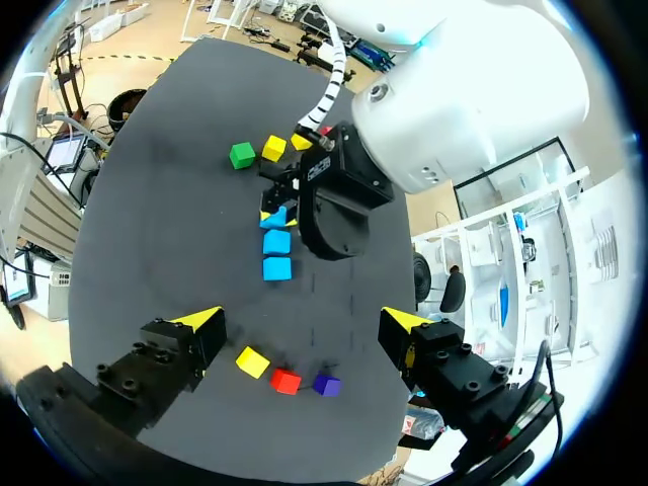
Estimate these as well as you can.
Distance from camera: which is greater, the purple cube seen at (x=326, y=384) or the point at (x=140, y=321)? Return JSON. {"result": "purple cube seen at (x=326, y=384)"}
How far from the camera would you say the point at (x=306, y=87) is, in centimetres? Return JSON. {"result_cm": 48.2}
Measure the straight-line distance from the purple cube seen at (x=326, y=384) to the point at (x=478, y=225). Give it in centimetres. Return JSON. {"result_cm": 153.1}
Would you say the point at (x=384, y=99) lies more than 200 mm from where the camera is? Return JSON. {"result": false}
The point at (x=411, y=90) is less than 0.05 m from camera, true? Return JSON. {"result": false}
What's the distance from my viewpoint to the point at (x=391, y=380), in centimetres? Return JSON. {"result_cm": 37.4}
